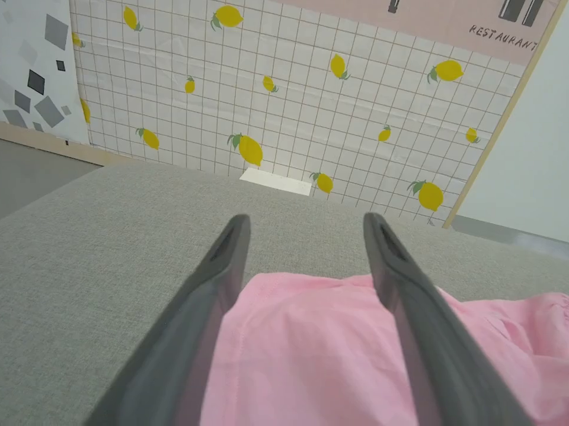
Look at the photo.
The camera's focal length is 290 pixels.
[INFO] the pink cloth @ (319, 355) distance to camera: 7.1 inches.
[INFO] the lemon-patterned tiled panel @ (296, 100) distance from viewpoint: 32.0 inches.
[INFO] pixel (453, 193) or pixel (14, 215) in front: Pixel (14, 215).
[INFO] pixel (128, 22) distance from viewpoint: 30.5 inches.
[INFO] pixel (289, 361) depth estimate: 7.2 inches.
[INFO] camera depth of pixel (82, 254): 10.4 inches.
